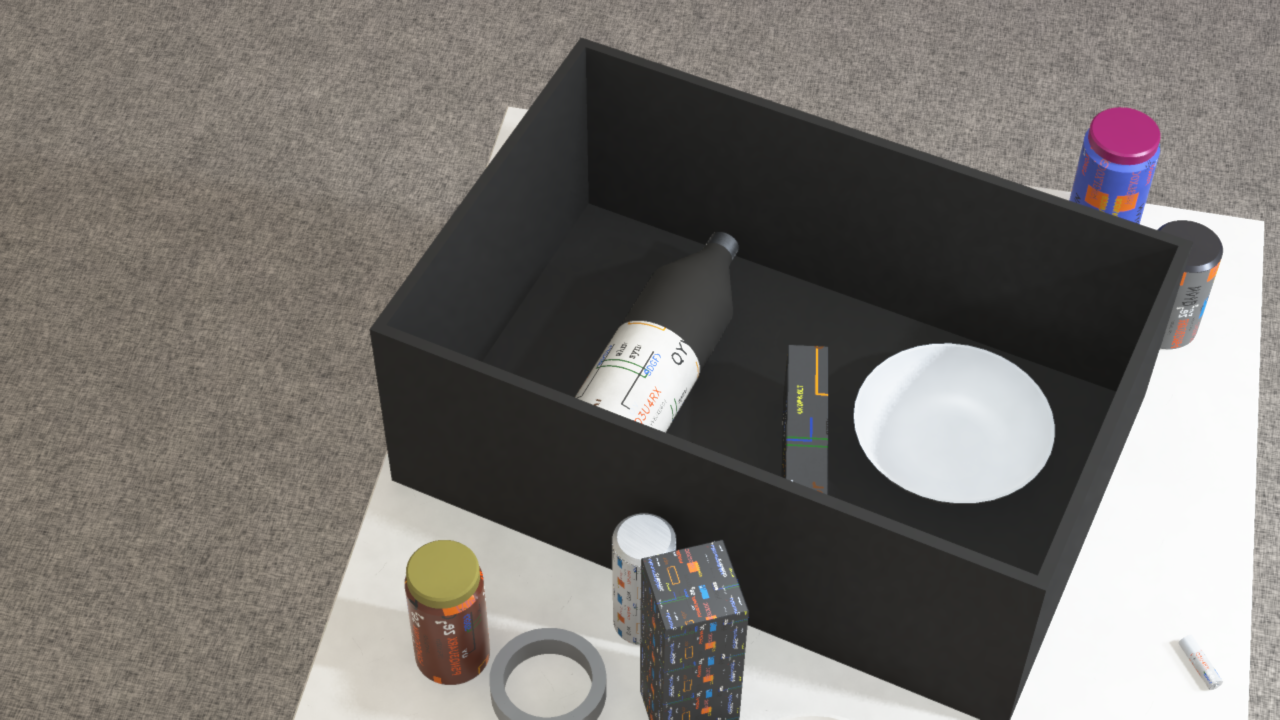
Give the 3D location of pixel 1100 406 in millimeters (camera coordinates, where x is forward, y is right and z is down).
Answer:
(2024, 438, 44)

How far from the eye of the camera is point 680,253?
2.142m

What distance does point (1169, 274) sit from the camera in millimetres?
1840

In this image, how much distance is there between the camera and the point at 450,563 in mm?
1748

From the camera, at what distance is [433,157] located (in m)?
3.147

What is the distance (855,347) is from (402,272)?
1.092m

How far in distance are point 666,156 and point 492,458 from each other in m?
0.390

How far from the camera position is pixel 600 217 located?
2.172 m

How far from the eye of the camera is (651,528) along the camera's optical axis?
1.776m

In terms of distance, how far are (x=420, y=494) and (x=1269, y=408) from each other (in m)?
1.387

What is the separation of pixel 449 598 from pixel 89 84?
69.65 inches

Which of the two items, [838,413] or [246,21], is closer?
[838,413]

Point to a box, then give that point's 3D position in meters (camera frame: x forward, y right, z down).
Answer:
[692,635], at (1.645, 0.041, 0.213)

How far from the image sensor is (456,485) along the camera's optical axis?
192.2cm

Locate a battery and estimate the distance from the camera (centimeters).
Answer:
[1201,662], 183.7 centimeters

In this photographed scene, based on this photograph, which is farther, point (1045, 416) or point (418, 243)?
point (418, 243)

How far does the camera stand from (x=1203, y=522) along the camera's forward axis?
6.380 feet

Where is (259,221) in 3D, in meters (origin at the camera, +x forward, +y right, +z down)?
(3.066, -0.548, -0.200)

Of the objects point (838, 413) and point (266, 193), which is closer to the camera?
point (838, 413)
